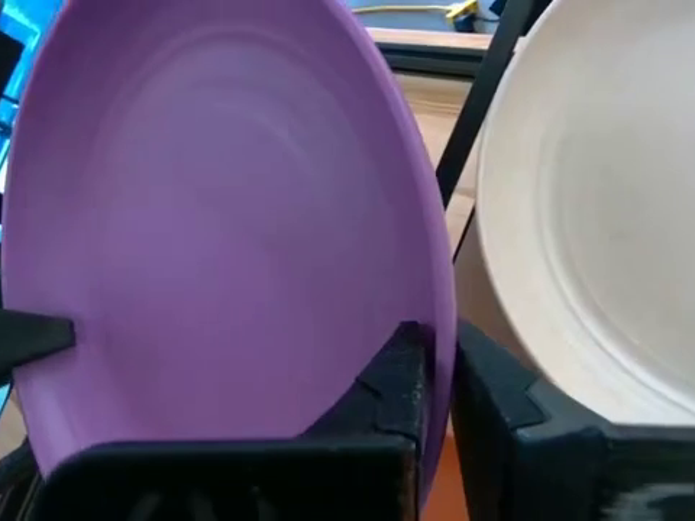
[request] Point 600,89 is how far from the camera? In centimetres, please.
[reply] Around 18.0 centimetres.
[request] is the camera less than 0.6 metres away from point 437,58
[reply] Yes.
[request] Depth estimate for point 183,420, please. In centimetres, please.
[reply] Around 17.7 centimetres.
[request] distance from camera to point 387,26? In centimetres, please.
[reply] Around 45.3 centimetres.
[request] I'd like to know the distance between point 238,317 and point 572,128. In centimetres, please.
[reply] Around 14.9 centimetres.
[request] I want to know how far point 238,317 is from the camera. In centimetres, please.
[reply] Around 16.2 centimetres.
